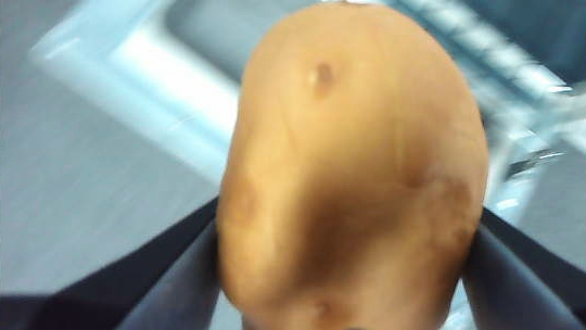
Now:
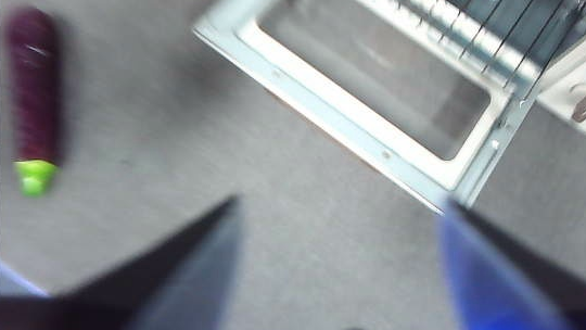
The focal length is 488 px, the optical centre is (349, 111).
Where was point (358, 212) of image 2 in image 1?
hidden
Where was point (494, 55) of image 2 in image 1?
[506, 71]
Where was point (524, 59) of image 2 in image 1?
[551, 79]
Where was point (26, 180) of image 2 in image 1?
out of view
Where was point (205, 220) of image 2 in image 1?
on the gripper
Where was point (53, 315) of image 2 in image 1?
on the gripper
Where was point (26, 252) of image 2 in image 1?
out of view
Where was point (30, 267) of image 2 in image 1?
out of view
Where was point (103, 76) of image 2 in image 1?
out of view
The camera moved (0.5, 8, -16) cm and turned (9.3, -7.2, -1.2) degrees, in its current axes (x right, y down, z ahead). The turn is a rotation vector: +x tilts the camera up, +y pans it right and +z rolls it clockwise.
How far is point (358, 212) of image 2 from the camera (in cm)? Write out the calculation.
In image 1: hidden, so can't triangulate
Depth by eye ≈ 45.9 cm
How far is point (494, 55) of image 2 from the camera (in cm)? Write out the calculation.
In image 1: (506, 71)
Lens distortion: small
With the camera's turn undone = (506, 71) rotated by (-9.3, 7.2, 1.2) degrees = (577, 155)
Disparity in y = 155 - 55 = 100 px
Pixels from centre = 155 - 111 = 44 px
Depth = (focal length × move down - pixels from centre × move ahead) / disparity = (488 × 8 - 44 × (-16)) / 100 = (3904 - (-704)) / 100 = 4608 / 100 = 46.1 cm
